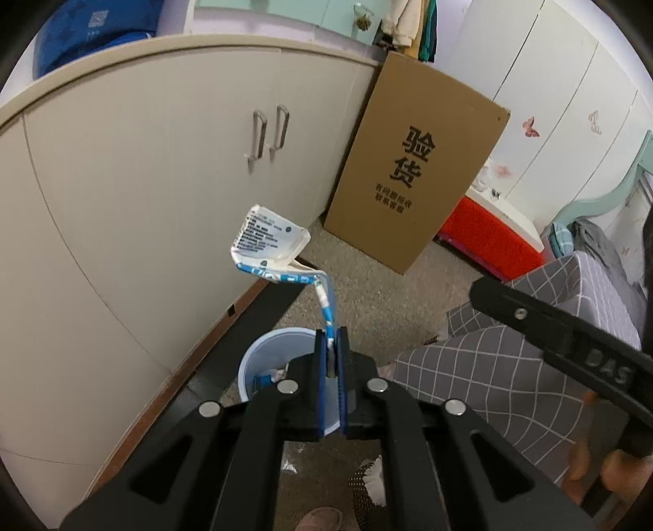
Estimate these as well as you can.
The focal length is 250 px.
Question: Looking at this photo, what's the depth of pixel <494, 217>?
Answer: About 107.8 cm

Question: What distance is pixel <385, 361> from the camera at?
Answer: About 84.0 cm

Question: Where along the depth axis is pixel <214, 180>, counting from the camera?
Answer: About 36.8 cm

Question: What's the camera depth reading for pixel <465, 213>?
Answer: About 113.4 cm

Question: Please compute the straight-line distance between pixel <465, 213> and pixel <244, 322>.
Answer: About 114.2 cm

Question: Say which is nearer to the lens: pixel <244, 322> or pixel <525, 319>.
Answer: Pixel <525, 319>

